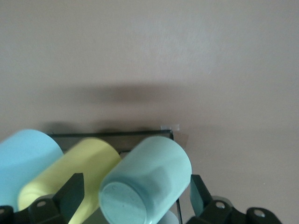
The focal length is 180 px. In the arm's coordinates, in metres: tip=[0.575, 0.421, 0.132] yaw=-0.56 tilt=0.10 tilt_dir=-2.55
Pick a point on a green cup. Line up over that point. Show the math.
Green cup: at (145, 179)
Where the gripper would land: (138, 178)
Gap right in the picture ≈ 0.006 m
Gap up in the picture ≈ 0.005 m
Picture right, in the arm's axes = (cos(yaw), sin(yaw)) = (cos(-0.56), sin(-0.56)) = (0.847, -0.531)
Picture up, in the arm's axes = (-sin(yaw), cos(yaw)) = (0.531, 0.847)
Move = gap right · picture right + gap up · picture up = 0.006 · (0.847, -0.531) + 0.005 · (0.531, 0.847) = (0.008, 0.001) m
Goal = tip + move = (0.575, 0.421) + (0.008, 0.001) = (0.583, 0.422) m
Length of the move = √(0.008² + 0.001²) = 0.008 m
Lined up before moving (within 0.02 m)? 0.008 < 0.02, so yes
